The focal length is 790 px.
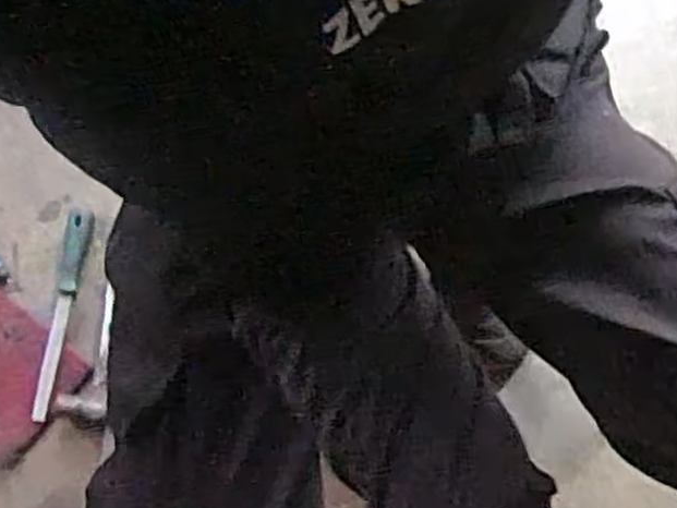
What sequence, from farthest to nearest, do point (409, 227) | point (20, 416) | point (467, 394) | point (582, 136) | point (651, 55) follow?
point (651, 55) > point (20, 416) > point (582, 136) > point (409, 227) > point (467, 394)

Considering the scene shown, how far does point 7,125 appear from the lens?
0.867 metres

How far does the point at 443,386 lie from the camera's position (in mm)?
340

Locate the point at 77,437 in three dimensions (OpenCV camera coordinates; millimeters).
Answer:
(-272, 192, 815)

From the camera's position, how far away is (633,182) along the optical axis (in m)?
0.554

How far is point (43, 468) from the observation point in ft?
2.627

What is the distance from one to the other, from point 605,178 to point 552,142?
0.050m

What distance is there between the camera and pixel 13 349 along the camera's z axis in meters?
0.817

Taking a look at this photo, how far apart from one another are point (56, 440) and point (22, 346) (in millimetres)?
106

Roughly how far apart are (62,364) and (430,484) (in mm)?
598

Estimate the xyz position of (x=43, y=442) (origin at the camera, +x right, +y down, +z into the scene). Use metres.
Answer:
(-0.306, 0.195, 0.807)

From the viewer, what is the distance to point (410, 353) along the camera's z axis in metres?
0.346

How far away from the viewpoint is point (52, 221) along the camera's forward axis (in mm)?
857

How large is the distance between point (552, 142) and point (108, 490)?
37.2cm

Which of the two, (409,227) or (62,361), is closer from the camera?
(409,227)

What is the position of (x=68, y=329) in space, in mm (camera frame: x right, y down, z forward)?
(-288, 81, 832)

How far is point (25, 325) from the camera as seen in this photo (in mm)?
828

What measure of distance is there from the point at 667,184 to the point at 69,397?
598 mm

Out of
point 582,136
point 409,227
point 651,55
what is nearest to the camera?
point 409,227

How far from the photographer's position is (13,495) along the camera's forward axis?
2.573 feet

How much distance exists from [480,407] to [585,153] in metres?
0.265

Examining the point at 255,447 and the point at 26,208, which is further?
the point at 26,208
